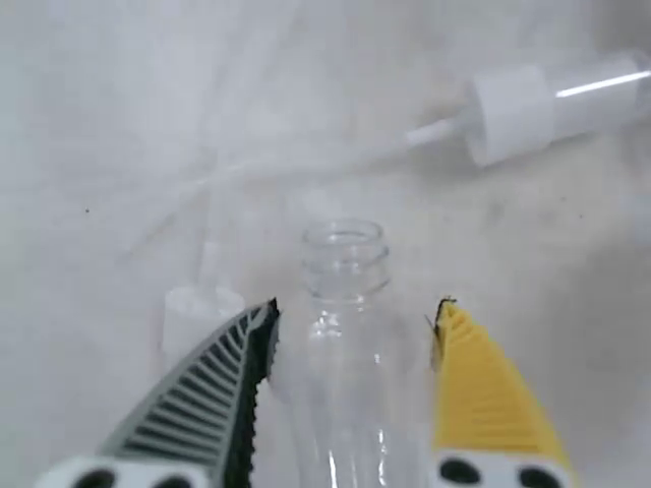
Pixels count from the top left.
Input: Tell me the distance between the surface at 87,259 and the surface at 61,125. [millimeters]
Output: about 45 millimetres
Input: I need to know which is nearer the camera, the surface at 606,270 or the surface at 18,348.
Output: the surface at 606,270
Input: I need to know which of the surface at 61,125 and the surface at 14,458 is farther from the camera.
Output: the surface at 14,458
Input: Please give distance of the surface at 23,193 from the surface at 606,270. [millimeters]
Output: about 189 millimetres
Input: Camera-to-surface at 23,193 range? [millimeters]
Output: about 157 millimetres
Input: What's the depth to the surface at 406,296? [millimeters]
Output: about 144 millimetres
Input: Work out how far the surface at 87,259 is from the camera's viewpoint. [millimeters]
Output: about 158 millimetres
